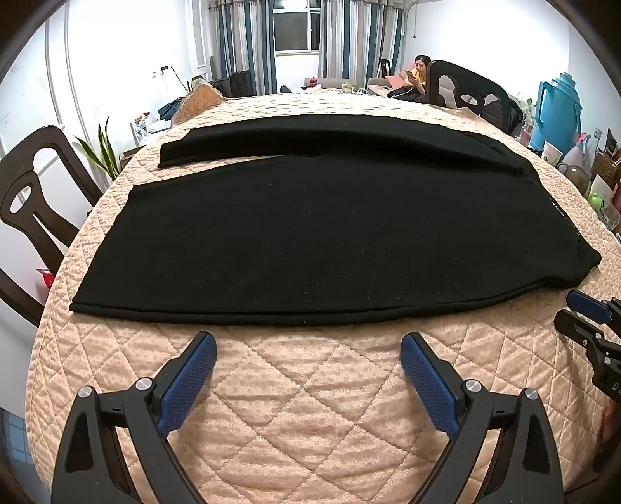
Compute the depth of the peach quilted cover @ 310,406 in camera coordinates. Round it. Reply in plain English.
The depth is 9 cm.
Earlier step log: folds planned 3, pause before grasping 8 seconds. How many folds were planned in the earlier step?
3 folds
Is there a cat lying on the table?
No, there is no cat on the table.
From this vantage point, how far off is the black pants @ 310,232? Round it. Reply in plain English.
Looks like 16 cm.
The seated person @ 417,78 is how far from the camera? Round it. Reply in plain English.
163 cm.
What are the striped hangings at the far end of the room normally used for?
Covering the window
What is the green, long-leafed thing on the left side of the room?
A plant
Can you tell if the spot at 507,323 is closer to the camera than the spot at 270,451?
no
